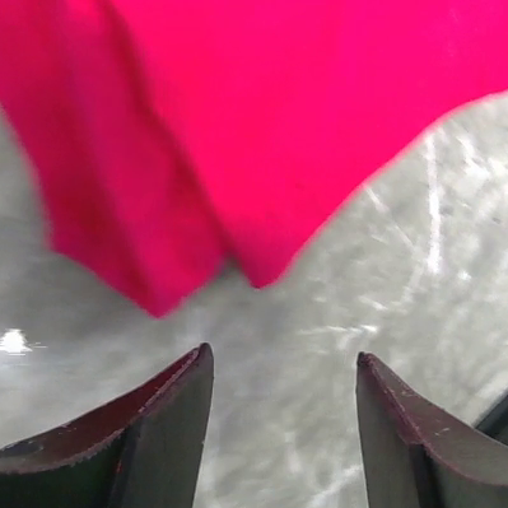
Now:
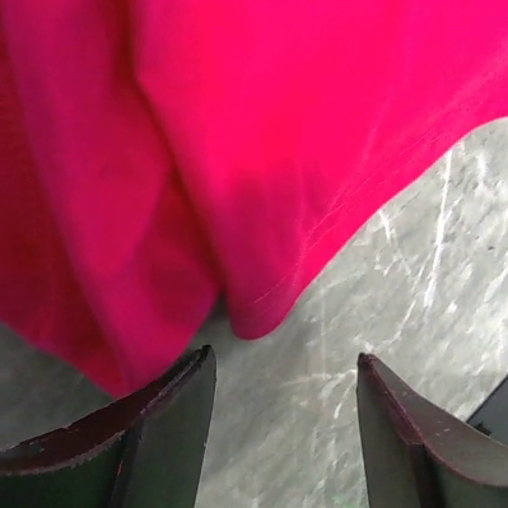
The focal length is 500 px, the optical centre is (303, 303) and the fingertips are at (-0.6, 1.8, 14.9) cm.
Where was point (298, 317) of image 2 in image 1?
[304, 275]
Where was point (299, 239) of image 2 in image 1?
[290, 220]
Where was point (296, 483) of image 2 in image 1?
[327, 425]
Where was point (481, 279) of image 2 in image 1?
[493, 249]
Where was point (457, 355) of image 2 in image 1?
[480, 323]
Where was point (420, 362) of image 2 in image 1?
[438, 325]
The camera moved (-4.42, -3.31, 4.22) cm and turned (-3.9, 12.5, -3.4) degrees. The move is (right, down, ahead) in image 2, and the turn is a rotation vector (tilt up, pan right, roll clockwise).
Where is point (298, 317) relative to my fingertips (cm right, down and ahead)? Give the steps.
Same point in image 1: (304, 275)
Lens distortion: small
With the camera's turn undone = (304, 275) rotated by (3.9, -12.5, 3.4) degrees = (196, 236)
Shift in x = 196 - 298 = -102 px
Pixels from centre = 196 - 303 = -107 px
Depth = (focal length * move right - pixels from centre * move ahead) / shift = (500 * (-4.42) - (-107) * 4.22) / (-102) = (-2210 - (-451.54)) / (-102) = -1758.46 / (-102) = 17.2 cm
Right of the camera = (x - centre x) * depth / focal length = (298 - 303) * 17.2 / 500 = -0.2 cm
Down from the camera = (y - centre y) * depth / focal length = (317 - 303) * 17.2 / 500 = 0.5 cm
From the fingertips = (right, down, depth) - fingertips = (-0.2, 0.5, 17.2) - (-0.6, 1.8, 14.9) = (0.4, -1.3, 2.3) cm
Is that point where the fingertips would close? no
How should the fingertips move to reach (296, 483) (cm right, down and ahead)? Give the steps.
Same point in image 1: (327, 425)
Lens distortion: small
With the camera's turn undone = (327, 425) rotated by (3.9, -12.5, 3.4) degrees = (211, 389)
Shift in y = 389 - 483 = -94 px
Pixels from centre = 389 - 303 = 86 px
Depth = (focal length * move down - pixels from centre * move ahead) / shift = (500 * (-3.31) - 86 * 4.22) / (-94) = (-1655 - 362.92) / (-94) = -2017.92 / (-94) = 21.5 cm
Right of the camera = (x - centre x) * depth / focal length = (296 - 303) * 21.5 / 500 = -0.3 cm
Down from the camera = (y - centre y) * depth / focal length = (483 - 303) * 21.5 / 500 = 7.7 cm
From the fingertips = (right, down, depth) - fingertips = (-0.3, 7.7, 21.5) - (-0.6, 1.8, 14.9) = (0.3, 5.9, 6.6) cm
Is that point where the fingertips would close? no
